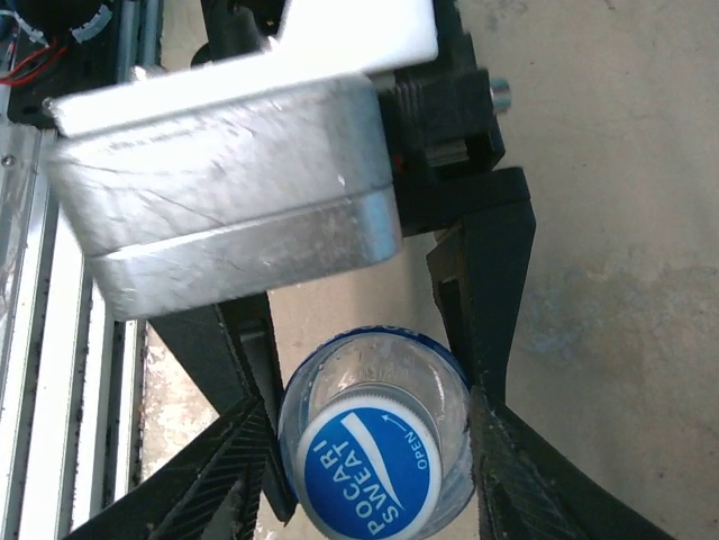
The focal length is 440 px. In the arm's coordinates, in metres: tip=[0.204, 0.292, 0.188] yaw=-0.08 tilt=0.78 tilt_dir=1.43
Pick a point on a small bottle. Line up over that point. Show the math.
Small bottle: at (375, 435)
Where the gripper would land: (366, 417)
Offset right in the image ≈ 0.001 m
Offset up in the image ≈ -0.003 m
Image right, in the arm's axes = (cos(yaw), sin(yaw)) = (cos(-0.08), sin(-0.08)) = (0.997, -0.080)
Image up, in the arm's axes = (-sin(yaw), cos(yaw)) = (0.080, 0.997)
Move = offset right × image right + offset up × image up = 0.001 × (0.997, -0.080) + (-0.003) × (0.080, 0.997) = (0.001, -0.003) m
Target = tip + move = (0.204, 0.292) + (0.001, -0.003) = (0.205, 0.289) m
Length of the move = √(0.001² + (-0.003)²) = 0.003 m
Lined up before moving (within 0.02 m)? 0.003 < 0.02, so yes
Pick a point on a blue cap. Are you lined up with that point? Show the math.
Blue cap: at (367, 480)
Where the gripper would land: (366, 417)
Offset right in the image ≈ 0.000 m
Offset up in the image ≈ -0.012 m
Image right, in the arm's axes = (cos(yaw), sin(yaw)) = (cos(-0.08), sin(-0.08)) = (0.997, -0.080)
Image up, in the arm's axes = (-sin(yaw), cos(yaw)) = (0.080, 0.997)
Move = offset right × image right + offset up × image up = 0.000 × (0.997, -0.080) + (-0.012) × (0.080, 0.997) = (-0.001, -0.012) m
Target = tip + move = (0.204, 0.292) + (-0.001, -0.012) = (0.203, 0.280) m
Length of the move = √((-0.001)² + (-0.012)²) = 0.012 m
Lined up (within 0.02 m)? 0.012 < 0.02, so yes
